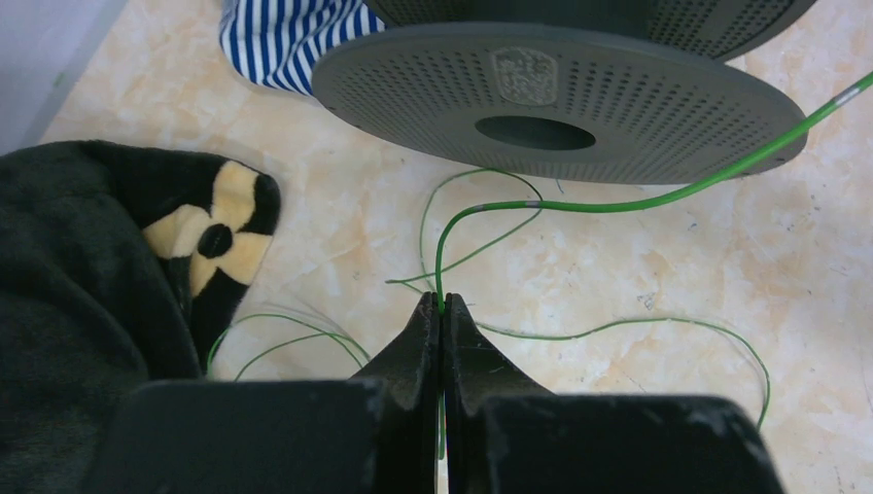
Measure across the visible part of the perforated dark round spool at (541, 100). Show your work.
Actual span ≈ 14.6 cm
Edge pixels: (315, 69), (780, 133)
Span in the image = √((780 - 315)² + (133 - 69)²) = 469 px
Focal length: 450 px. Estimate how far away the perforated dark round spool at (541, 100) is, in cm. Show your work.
Depth = focal length × actual span / span in the image = 450 × 14.6 / 469 = 14.0 cm
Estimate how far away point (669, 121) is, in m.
0.136
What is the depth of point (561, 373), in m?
0.302
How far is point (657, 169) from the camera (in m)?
0.185
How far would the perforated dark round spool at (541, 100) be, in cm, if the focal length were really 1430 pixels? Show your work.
Depth = focal length × actual span / span in the image = 1430 × 14.6 / 469 = 44.5 cm
